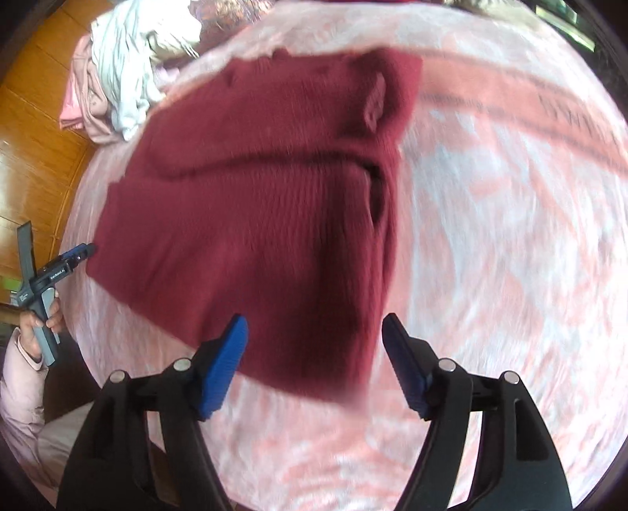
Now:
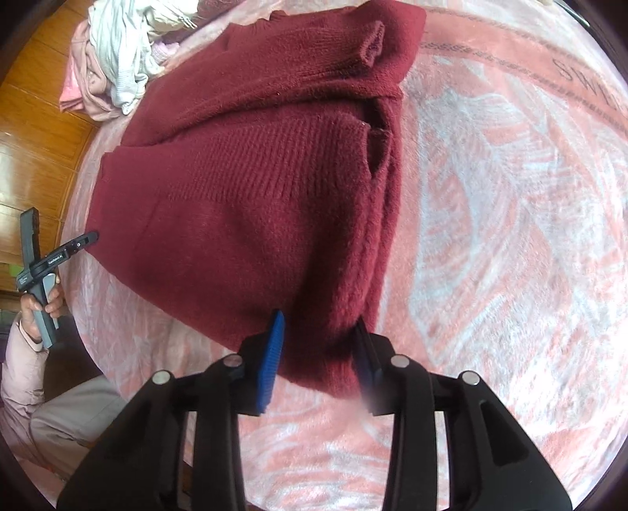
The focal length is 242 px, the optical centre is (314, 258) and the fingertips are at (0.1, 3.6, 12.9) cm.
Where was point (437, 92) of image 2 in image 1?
[430, 150]
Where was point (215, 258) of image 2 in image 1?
[232, 293]
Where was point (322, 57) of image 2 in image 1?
[328, 115]
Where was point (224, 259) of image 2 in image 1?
[241, 294]
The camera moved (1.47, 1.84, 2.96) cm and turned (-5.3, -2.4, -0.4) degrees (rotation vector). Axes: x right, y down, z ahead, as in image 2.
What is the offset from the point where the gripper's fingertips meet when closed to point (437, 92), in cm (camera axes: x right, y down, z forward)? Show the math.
Same point in image 1: (430, 150)
Lens distortion: too large to triangulate
Depth ≈ 13.6 cm
Right of the camera ≈ 9.4 cm
Down from the camera ≈ -12.8 cm
Offset = (right, down, depth) − fingertips = (9.4, -12.8, 13.6) − (0.1, 3.6, 12.9) = (9.3, -16.4, 0.7) cm
Would closing now pinch that exact spot? no
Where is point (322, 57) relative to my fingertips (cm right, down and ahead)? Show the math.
Same point in image 1: (328, 115)
Lens distortion: too large to triangulate
Depth ≈ 14.9 cm
Right of the camera ≈ 0.6 cm
Down from the camera ≈ -16.6 cm
Offset = (right, down, depth) − fingertips = (0.6, -16.6, 14.9) − (0.1, 3.6, 12.9) = (0.5, -20.2, 2.0) cm
Would closing now pinch that exact spot? no
